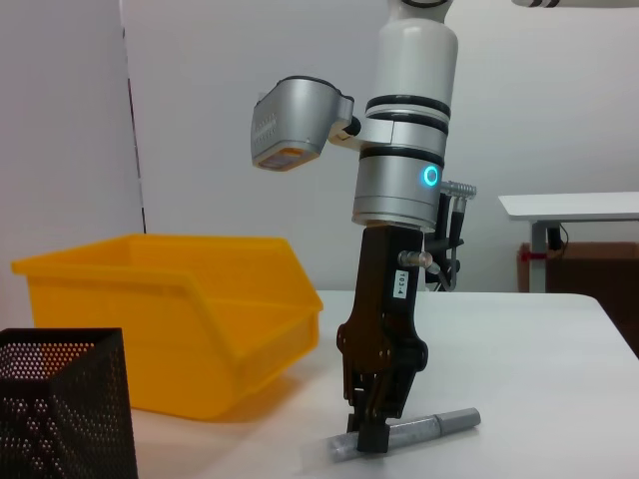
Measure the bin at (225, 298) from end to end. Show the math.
Real size ≈ 23.2 cm
Opposite edges: (35, 323), (317, 331)
Apparent size = √((317 - 35)² + (331 - 323)²) = 282 px
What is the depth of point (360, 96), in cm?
79.1
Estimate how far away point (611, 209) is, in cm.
200.4
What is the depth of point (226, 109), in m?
0.830
